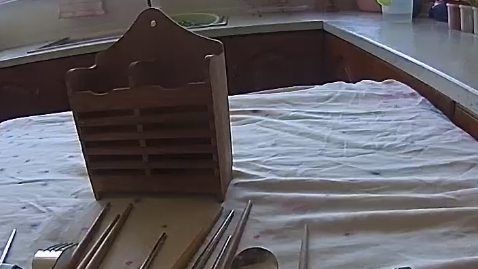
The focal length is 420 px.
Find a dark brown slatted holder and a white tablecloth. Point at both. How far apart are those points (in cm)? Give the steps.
Dark brown slatted holder: at (153, 128), depth ≈ 39.1 cm
White tablecloth: at (398, 224), depth ≈ 32.0 cm
Gap in the image plane ≈ 22.5 cm
Depth gap = 39.1 - 32.0 = 7.1 cm
Straight-line distance = sqrt(gap in the image plane^2 + depth gap^2) = sqrt(22.5^2 + 7.1^2) = 23.6 cm
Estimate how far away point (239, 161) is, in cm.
48.5
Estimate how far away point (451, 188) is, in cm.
35.6
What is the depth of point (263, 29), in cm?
141.6
